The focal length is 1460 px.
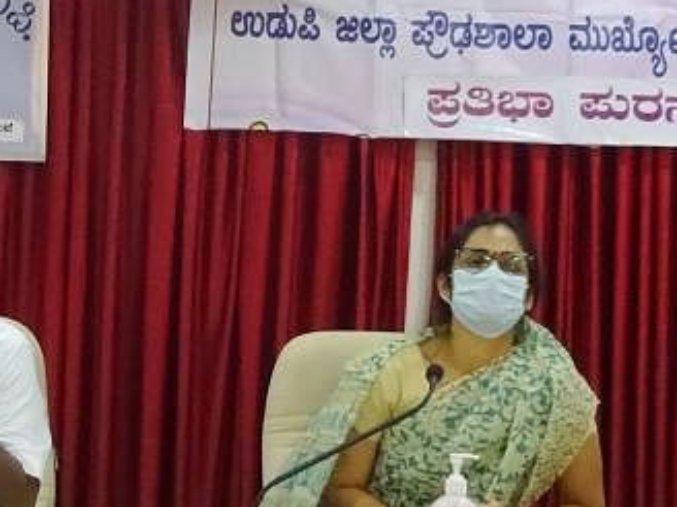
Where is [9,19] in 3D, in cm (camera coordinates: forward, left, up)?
(326, 75, 53)

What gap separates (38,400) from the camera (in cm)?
234

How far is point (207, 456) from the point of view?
3288mm

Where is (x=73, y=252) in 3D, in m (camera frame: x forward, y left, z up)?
(3.27, 0.60, 0.00)

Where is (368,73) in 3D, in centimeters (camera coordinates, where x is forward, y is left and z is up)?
(330, -6, 40)

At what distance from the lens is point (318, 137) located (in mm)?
3329

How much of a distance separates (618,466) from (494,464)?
38.1 inches

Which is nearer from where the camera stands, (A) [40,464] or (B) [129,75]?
(A) [40,464]

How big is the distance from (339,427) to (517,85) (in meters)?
1.14

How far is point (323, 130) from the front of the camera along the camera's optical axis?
3297mm

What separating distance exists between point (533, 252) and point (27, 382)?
3.02 feet

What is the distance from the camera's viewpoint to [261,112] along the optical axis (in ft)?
10.8

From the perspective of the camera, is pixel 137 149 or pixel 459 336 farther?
pixel 137 149

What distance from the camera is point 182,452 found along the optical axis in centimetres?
329

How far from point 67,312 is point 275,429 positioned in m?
0.83

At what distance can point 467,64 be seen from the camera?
10.9 ft

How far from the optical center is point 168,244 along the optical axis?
10.8 ft

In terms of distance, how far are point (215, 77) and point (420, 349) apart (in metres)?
0.97

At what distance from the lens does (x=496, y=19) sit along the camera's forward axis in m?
3.33

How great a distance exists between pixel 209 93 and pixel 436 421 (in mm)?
1108
